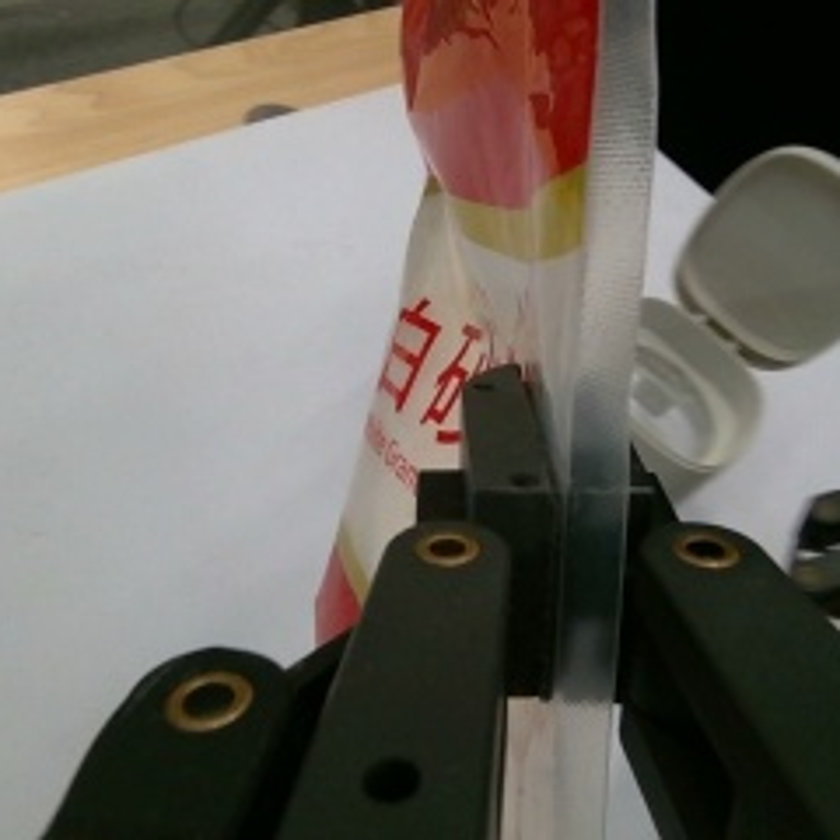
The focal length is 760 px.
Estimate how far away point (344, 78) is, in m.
0.531
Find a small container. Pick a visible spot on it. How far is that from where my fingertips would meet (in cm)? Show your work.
Where the fingertips would meet: at (519, 433), depth ≈ 11.2 cm
Small container: at (799, 250), depth ≈ 29.0 cm
Forward = object depth − fingertip depth = 29.0 − 11.2 = 17.8 cm
Right of the fingertips ≈ 12.4 cm
Down from the fingertips ≈ -6.7 cm
Straight-line distance = √(forward² + right² + down²) = √(17.8² + 12.4² + (-6.7)²) = 22.7 cm
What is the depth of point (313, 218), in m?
0.420
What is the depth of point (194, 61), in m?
0.487
